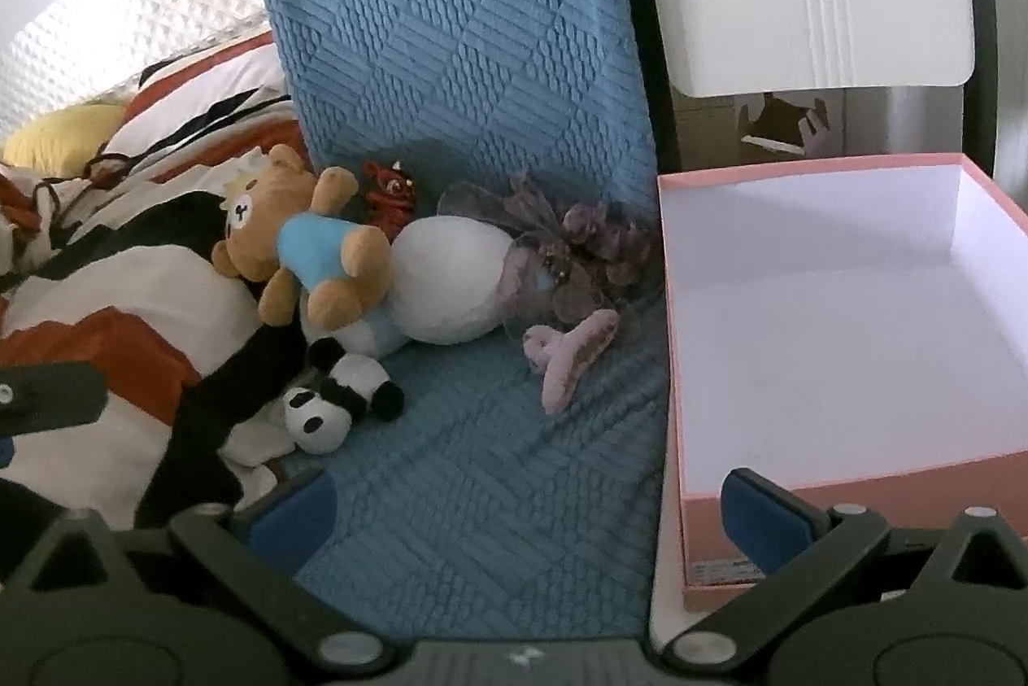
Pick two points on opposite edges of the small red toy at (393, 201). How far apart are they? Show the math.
True size ≈ 4.7 cm
Endpoints: (364, 200), (416, 202)
Apparent size = √((416 - 364)² + (202 - 200)²) = 52 px
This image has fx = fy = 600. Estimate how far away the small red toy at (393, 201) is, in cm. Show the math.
Depth = focal length · true size / apparent size = 600 · 4.7 / 52 = 54.2 cm
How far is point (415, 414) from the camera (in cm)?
46.9
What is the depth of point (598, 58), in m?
0.438
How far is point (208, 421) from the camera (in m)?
0.407
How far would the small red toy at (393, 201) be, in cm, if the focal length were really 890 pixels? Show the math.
Depth = focal length · true size / apparent size = 890 · 4.7 / 52 = 80.4 cm
